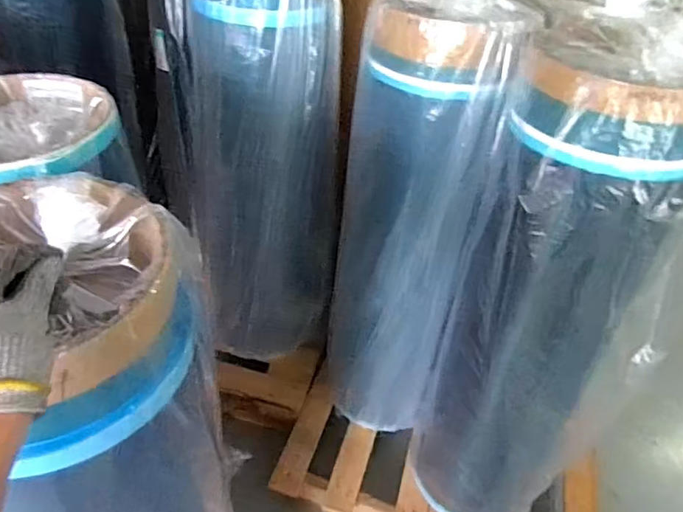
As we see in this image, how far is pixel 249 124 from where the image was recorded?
1262mm

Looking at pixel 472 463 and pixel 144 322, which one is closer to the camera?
pixel 144 322

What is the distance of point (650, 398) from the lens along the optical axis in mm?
1889

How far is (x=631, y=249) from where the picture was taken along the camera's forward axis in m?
0.87

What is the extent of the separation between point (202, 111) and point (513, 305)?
828 mm

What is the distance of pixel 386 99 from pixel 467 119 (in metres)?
0.16

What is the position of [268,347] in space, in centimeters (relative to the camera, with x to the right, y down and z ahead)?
(-22.3, 27.7, 164.5)

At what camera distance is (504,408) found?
1129 millimetres

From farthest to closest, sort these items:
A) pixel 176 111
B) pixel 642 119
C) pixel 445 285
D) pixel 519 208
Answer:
pixel 176 111, pixel 445 285, pixel 519 208, pixel 642 119

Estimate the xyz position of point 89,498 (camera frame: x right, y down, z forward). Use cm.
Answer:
(-26.6, 25.5, 56.3)

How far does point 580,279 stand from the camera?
907 mm

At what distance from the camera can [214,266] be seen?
1.54m

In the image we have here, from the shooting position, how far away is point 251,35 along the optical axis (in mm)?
1139

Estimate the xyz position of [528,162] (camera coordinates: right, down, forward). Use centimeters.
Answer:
(28.2, -14.1, 85.1)

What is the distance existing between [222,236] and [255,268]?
5.13 inches

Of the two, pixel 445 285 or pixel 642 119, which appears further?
pixel 445 285

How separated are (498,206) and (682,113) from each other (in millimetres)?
290

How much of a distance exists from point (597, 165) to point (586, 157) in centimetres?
1.9

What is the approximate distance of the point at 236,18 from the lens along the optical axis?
1.12 m

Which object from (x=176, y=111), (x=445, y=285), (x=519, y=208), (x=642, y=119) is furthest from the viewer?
(x=176, y=111)

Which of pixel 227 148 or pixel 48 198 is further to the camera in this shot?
pixel 227 148

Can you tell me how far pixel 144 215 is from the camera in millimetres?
620

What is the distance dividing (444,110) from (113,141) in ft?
1.91
